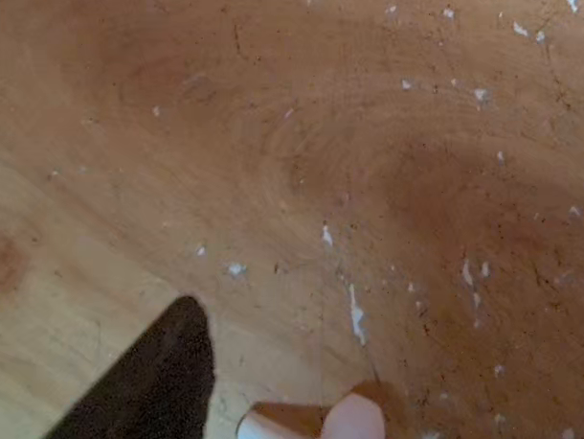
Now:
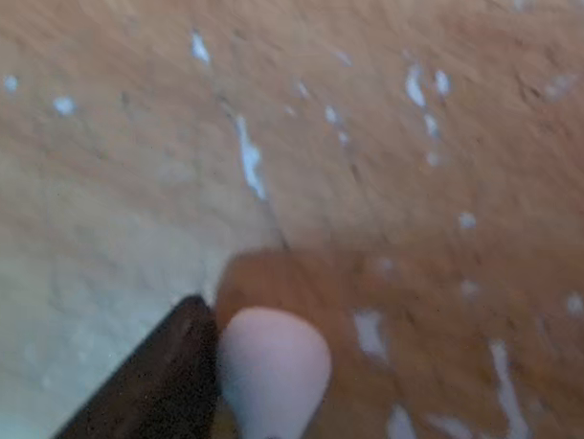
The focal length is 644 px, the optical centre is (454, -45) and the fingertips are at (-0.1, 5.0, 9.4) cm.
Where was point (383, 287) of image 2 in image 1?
[441, 414]
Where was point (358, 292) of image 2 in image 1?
[425, 417]
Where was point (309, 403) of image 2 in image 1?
out of view
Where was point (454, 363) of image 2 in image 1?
out of view
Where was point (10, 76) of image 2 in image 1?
[200, 246]
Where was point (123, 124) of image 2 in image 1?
[273, 285]
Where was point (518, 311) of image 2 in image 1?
[531, 437]
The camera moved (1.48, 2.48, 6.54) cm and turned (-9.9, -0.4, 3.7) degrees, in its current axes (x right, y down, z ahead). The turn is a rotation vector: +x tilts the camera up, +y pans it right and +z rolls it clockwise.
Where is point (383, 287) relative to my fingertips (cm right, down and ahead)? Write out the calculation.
Same point in image 1: (441, 414)
Lens distortion: small
Without the rotation = (441, 414) rotated by (9.9, 0.4, -3.7) degrees = (470, 263)
Shift in x = 470 - 383 = 87 px
Pixels from centre = 470 - 454 = 16 px
Depth = (focal length * move right - pixels from centre * move ahead) / shift = (644 * 1.48 - 16 * 6.54) / 87 = (953.12 - 104.64) / 87 = 848.48 / 87 = 9.8 cm
Right of the camera ~ -1.1 cm
Down from the camera ~ 4.7 cm
Offset = (right, down, depth) - fingertips = (-1.1, 4.7, 9.8) - (-0.1, 5.0, 9.4) = (-1.0, -0.3, 0.4) cm
If I closed now, would that point be between the fingertips? yes
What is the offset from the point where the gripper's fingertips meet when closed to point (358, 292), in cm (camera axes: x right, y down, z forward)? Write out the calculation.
Same point in image 1: (425, 417)
Lens distortion: small
Without the rotation = (425, 417) rotated by (9.9, 0.4, -3.7) degrees = (456, 266)
Shift in x = 456 - 358 = 98 px
Pixels from centre = 456 - 454 = 2 px
Depth = (focal length * move right - pixels from centre * move ahead) / shift = (644 * 1.48 - 2 * 6.54) / 98 = (953.12 - 13.08) / 98 = 940.04 / 98 = 9.6 cm
Right of the camera ~ -1.4 cm
Down from the camera ~ 4.7 cm
Offset = (right, down, depth) - fingertips = (-1.4, 4.7, 9.6) - (-0.1, 5.0, 9.4) = (-1.3, -0.3, 0.2) cm
If I closed now, would that point be between the fingertips? yes
